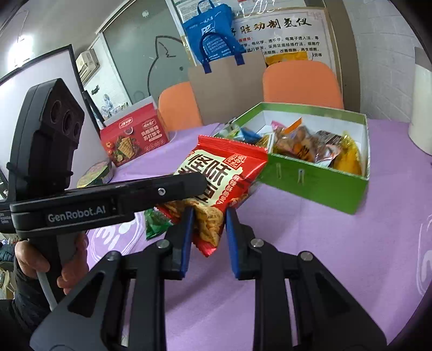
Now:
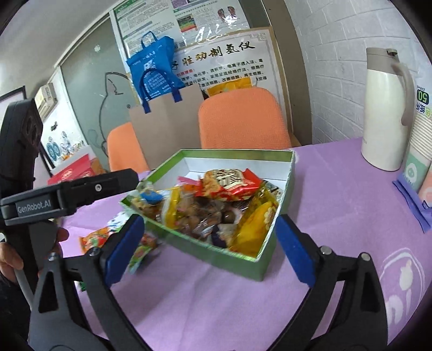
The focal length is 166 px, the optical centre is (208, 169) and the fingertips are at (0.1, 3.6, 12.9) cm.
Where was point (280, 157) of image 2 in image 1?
[353, 118]
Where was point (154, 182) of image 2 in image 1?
[240, 126]
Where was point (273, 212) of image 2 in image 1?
[360, 155]
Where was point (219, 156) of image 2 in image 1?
[298, 111]
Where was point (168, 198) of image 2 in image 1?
[272, 134]
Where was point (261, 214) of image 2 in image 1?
[352, 155]
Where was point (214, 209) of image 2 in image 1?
[321, 144]
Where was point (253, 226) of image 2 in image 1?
[348, 163]
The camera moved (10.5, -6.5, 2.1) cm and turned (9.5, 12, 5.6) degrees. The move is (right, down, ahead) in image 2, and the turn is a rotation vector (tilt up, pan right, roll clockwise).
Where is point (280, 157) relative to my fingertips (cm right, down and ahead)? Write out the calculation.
Same point in image 1: (353, 118)
Lens distortion: too large to triangulate
Depth ≈ 28.2 cm
Right of the camera ≈ 13.1 cm
Down from the camera ≈ -2.2 cm
From the fingertips = (right, down, depth) − fingertips = (13.1, -2.2, 28.2) − (0.1, 3.6, 12.9) = (13.0, -5.8, 15.3) cm
Is that point where the fingertips would close? no
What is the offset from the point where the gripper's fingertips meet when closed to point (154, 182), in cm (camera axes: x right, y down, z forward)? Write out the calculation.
Same point in image 1: (240, 126)
Lens distortion: small
Without the rotation = (240, 126) rotated by (-9.5, -12, -5.6) degrees = (202, 154)
Shift in x = 202 − 154 = 48 px
Pixels from centre = 202 − 208 = -6 px
Depth = (focal length × move right − pixels from centre × move ahead) / shift = (166 × 10.5 − (-6) × 2.1) / 48 = (1743 − (-12.6)) / 48 = 1755.6 / 48 = 36.6 cm
Right of the camera ≈ -12.4 cm
Down from the camera ≈ 3.0 cm
From the fingertips = (right, down, depth) − fingertips = (-12.4, 3.0, 36.6) − (0.1, 3.6, 12.9) = (-12.5, -0.6, 23.7) cm
Is that point where the fingertips would close? no
